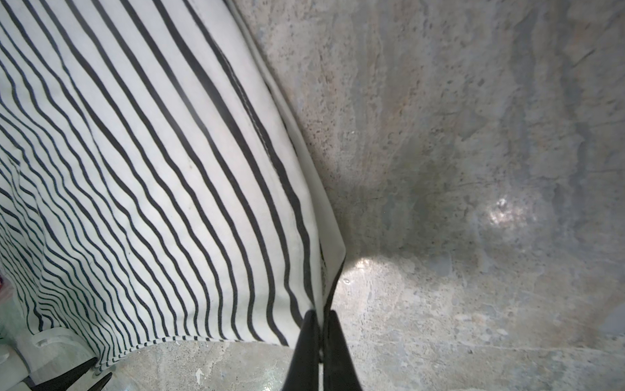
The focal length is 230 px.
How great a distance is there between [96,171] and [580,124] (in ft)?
0.87

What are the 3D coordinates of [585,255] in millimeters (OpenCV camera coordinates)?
(98, 20, 80)

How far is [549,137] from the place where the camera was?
7.4 cm

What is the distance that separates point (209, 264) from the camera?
15.9 cm

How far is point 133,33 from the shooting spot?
0.12m

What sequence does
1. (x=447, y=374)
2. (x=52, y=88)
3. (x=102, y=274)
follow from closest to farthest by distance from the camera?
(x=447, y=374) → (x=52, y=88) → (x=102, y=274)

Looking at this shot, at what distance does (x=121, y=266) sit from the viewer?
20.8 centimetres

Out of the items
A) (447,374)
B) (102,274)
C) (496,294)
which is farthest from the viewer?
(102,274)

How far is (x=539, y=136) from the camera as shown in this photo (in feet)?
0.25

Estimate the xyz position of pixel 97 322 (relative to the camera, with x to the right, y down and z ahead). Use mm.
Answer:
(-242, 133, 269)

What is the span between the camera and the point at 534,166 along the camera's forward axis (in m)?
0.08

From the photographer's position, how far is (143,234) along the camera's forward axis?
6.97 inches

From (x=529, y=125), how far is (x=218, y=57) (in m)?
0.13

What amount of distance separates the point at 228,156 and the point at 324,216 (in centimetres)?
5.8

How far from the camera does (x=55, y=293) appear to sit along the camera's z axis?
0.29 m

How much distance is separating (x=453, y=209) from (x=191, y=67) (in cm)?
13.5

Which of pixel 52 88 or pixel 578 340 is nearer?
pixel 578 340

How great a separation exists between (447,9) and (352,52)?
1.31 inches

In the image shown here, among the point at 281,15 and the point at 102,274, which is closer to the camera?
the point at 281,15

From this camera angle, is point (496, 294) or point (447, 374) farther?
point (447, 374)

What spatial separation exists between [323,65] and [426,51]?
0.128 ft

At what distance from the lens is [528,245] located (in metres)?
0.09

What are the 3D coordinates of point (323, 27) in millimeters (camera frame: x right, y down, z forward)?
(5, -63, 91)
